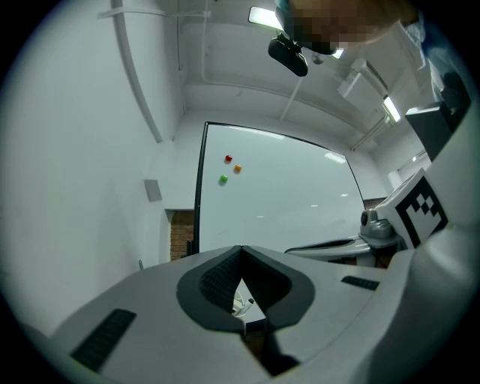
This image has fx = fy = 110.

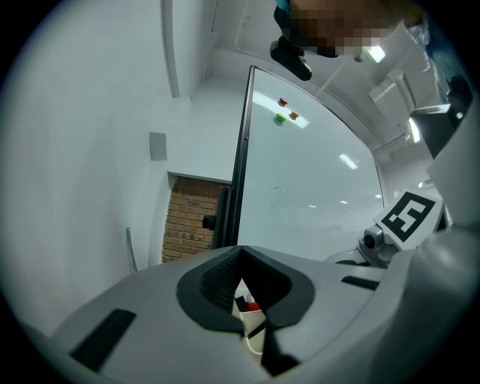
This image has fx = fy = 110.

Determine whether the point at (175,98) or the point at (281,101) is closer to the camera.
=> The point at (281,101)
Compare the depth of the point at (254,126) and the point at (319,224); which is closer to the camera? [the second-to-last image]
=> The point at (319,224)
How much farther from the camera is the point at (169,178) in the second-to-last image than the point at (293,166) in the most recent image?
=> 0.841 meters
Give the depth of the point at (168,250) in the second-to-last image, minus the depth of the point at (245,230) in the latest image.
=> 0.759 meters
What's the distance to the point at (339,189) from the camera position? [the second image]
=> 0.278 meters
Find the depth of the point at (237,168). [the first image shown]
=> 0.453 meters
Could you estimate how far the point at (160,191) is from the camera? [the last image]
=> 0.748 meters
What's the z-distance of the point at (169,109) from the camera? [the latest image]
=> 0.772 meters
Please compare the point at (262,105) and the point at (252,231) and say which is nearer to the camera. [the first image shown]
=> The point at (252,231)
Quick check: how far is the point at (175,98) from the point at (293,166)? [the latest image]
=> 1.237 meters
